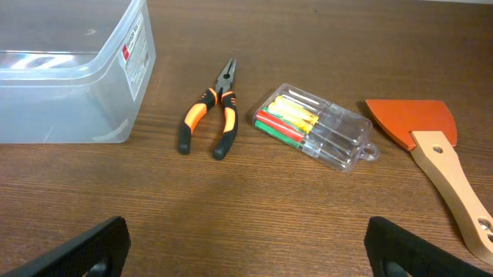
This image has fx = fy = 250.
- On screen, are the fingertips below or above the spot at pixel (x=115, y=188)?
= below
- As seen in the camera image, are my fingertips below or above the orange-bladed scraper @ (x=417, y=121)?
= below
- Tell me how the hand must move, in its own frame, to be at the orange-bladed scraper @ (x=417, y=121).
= 0.196 m to the right, 0.030 m down, 0.194 m forward
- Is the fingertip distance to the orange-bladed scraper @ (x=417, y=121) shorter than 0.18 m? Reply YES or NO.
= NO
